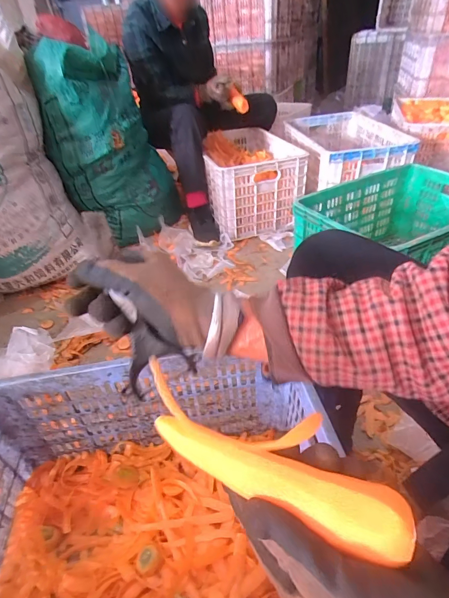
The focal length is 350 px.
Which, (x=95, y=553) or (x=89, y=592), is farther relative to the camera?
(x=95, y=553)

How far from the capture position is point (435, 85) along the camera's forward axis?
1.68 meters

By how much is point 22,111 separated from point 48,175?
0.625 feet

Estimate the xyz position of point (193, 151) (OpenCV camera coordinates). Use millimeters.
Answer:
(-111, -533, 1265)

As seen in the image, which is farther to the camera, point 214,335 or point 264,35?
point 264,35

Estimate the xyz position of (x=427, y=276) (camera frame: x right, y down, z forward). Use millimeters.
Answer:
(155, -17, 267)

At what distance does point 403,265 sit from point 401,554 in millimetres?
206

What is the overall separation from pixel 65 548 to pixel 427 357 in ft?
2.09

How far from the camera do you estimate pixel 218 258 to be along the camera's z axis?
125.0 cm

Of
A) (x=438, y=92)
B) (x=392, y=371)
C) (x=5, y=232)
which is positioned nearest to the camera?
(x=392, y=371)

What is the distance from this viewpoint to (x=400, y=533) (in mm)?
192

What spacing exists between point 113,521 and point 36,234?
84.3cm

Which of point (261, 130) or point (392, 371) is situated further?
point (261, 130)

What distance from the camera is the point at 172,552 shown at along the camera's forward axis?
1.669 ft

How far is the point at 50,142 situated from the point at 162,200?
40.7cm

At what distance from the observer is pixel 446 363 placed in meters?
0.26

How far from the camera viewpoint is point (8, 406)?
1.847ft

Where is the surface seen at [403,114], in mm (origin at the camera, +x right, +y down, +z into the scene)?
(808, -832, 1576)

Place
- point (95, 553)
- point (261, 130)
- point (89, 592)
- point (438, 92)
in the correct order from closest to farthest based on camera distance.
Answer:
point (89, 592), point (95, 553), point (261, 130), point (438, 92)

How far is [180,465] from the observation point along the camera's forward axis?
642 mm

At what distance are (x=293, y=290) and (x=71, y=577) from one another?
1.817 feet

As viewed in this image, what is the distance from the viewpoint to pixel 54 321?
105.0cm

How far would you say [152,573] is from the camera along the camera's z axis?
0.50 m
